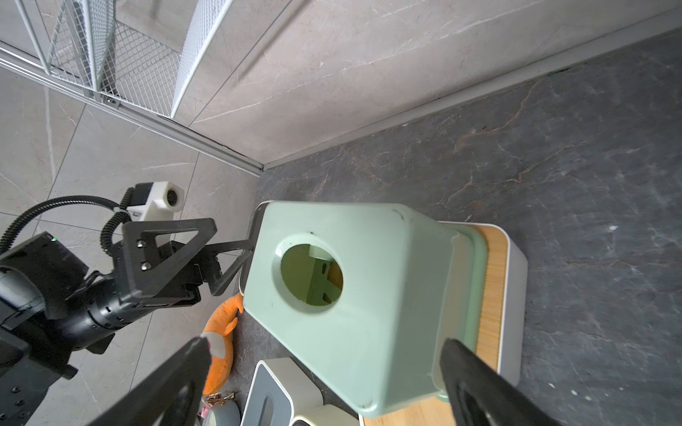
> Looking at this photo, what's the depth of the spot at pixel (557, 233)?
9.0 inches
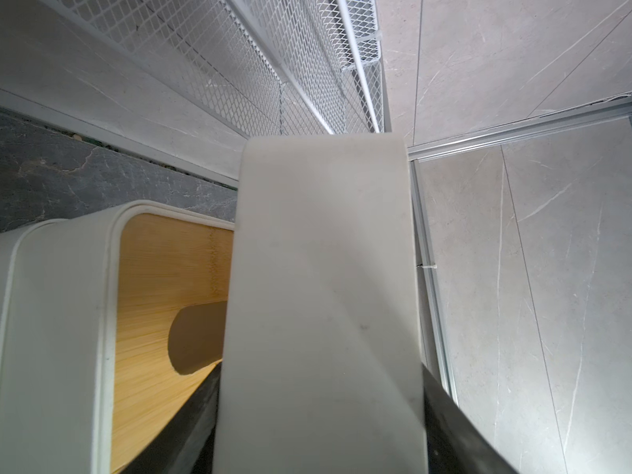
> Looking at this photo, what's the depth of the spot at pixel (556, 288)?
23.7 inches
